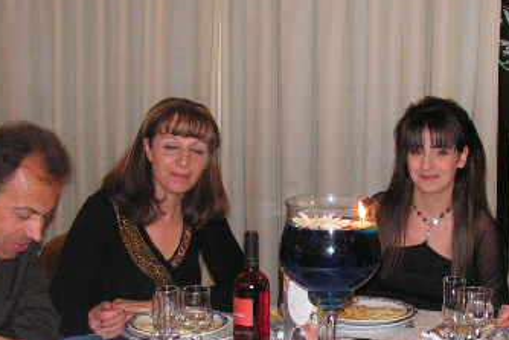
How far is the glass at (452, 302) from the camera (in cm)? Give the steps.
Edges: (455, 275), (451, 337)
Real span ≈ 13.8 cm
Span in pixels = √((455 − 451)² + (337 − 275)²) = 62 px
Focal length ≈ 1010 px
Depth = focal length × real span ÷ span in pixels = 1010 × 13.8 ÷ 62 = 224.8 cm
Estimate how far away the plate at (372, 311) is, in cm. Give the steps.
Edges: (339, 313), (415, 313)
Real span ≈ 18.9 cm
Span in pixels = 415 − 339 = 76 px
Depth = focal length × real span ÷ span in pixels = 1010 × 18.9 ÷ 76 = 251.2 cm
